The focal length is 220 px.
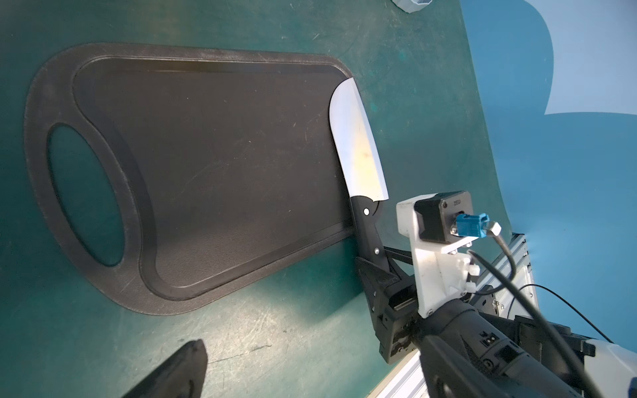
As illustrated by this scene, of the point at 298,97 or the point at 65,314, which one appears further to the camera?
the point at 298,97

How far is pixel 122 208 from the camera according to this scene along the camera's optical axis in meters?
0.169

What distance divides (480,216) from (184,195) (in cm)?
22.7

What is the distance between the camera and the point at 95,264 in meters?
0.160

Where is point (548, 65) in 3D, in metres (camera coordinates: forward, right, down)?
(0.414, 0.434, -0.253)

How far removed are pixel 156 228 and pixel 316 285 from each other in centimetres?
16.1

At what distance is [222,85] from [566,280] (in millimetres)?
780

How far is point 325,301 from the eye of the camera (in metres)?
0.254

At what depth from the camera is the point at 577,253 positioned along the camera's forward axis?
48.2 centimetres

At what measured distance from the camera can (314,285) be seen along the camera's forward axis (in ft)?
0.813

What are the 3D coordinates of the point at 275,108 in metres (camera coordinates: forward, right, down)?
(0.234, -0.041, -0.100)

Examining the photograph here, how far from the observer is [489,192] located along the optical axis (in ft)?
1.525

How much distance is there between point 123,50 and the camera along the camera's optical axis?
173mm

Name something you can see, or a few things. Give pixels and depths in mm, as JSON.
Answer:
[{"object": "cleaver", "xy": [358, 138], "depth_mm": 280}, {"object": "cutting board", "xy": [206, 154], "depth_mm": 199}]

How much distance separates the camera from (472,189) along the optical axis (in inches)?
16.93

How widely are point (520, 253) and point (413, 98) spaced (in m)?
0.453

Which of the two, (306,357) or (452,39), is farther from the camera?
(452,39)

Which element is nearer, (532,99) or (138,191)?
(138,191)
